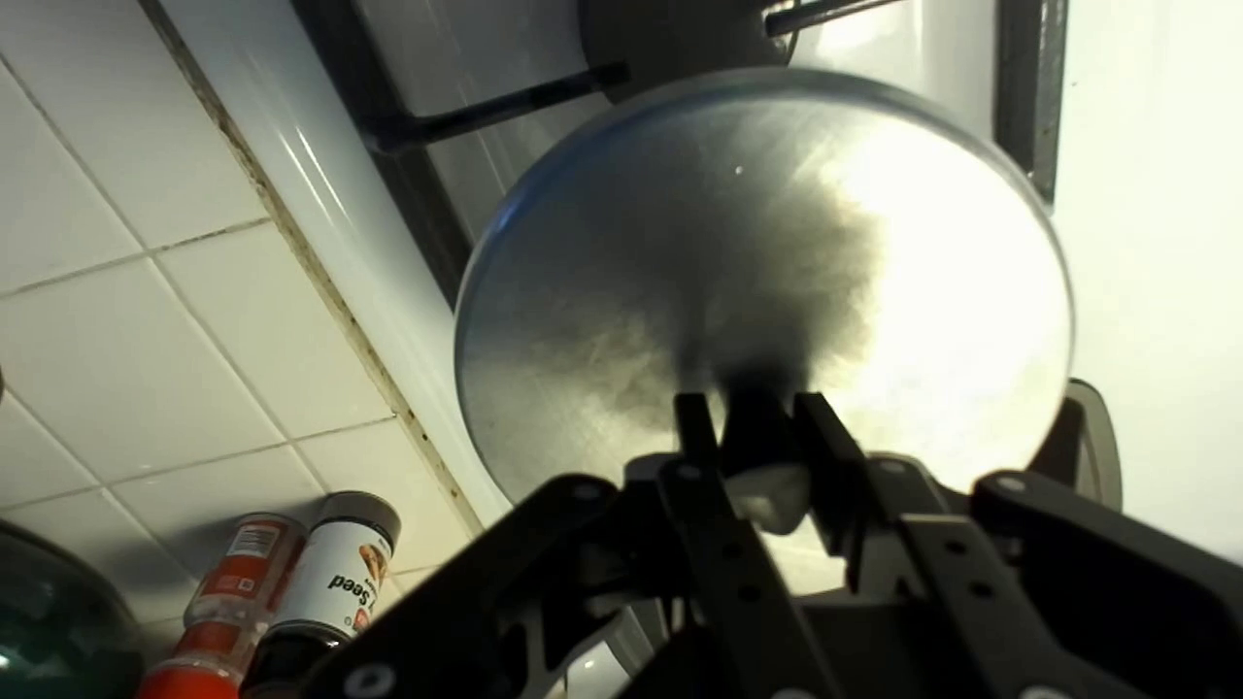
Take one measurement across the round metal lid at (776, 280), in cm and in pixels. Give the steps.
Actual size ≈ 12.8 cm
Opposite edges: (462, 288), (1064, 273)
Size in pixels = sqrt((1064 - 462)^2 + (288 - 273)^2) = 602 px
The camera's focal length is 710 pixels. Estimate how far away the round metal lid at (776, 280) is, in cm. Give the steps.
Depth = focal length * actual size / size in pixels = 710 * 12.8 / 602 = 15.1 cm
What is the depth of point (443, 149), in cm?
28.6
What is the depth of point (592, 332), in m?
0.160
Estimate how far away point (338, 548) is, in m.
0.361
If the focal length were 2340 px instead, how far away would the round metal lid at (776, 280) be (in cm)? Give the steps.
Depth = focal length * actual size / size in pixels = 2340 * 12.8 / 602 = 49.8 cm
